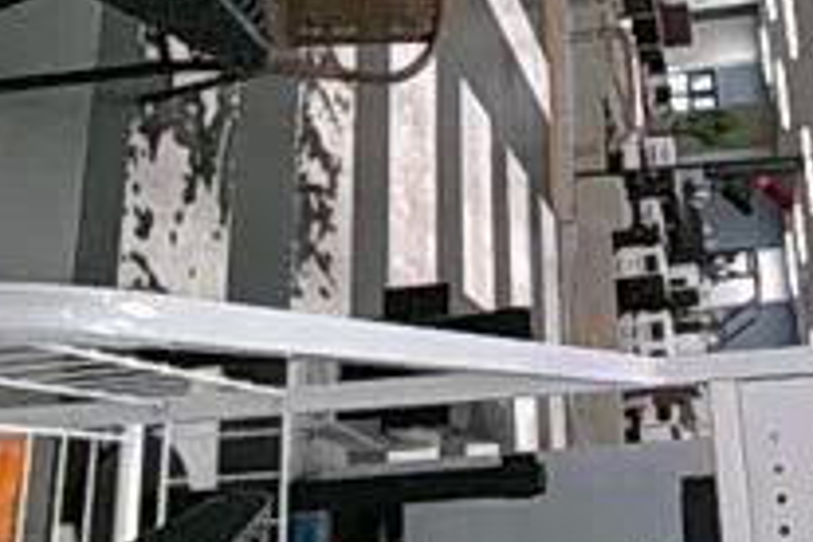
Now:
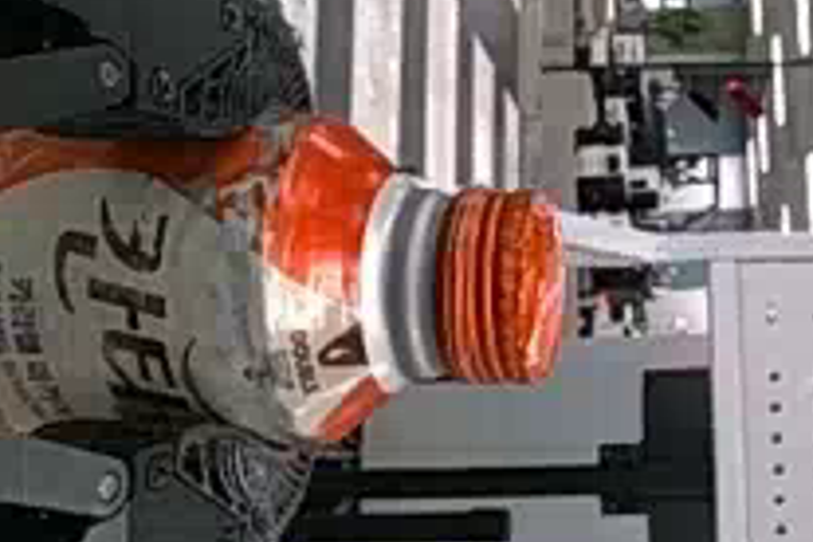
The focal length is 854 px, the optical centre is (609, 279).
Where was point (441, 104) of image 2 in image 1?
[477, 216]
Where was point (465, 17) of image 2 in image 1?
[497, 131]
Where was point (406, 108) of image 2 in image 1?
[443, 223]
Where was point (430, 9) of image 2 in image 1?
[462, 128]
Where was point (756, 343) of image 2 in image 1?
[760, 466]
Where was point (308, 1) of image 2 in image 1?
[344, 128]
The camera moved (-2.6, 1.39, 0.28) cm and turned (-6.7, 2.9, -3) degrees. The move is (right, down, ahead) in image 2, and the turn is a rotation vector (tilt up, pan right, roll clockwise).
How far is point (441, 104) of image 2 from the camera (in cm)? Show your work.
In image 1: (477, 216)
Lens distortion: small
With the camera's turn undone = (477, 216) rotated by (6.7, -2.9, 3) degrees = (436, 105)
Disparity in x = 436 - 441 = -5 px, too small to triangulate
Depth: about 438.9 cm
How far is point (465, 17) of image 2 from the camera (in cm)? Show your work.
In image 1: (497, 131)
Lens distortion: small
With the camera's turn undone = (497, 131) rotated by (6.7, -2.9, 3) degrees = (460, 17)
Disparity in x = 460 - 465 = -5 px, too small to triangulate
Depth: about 486.7 cm
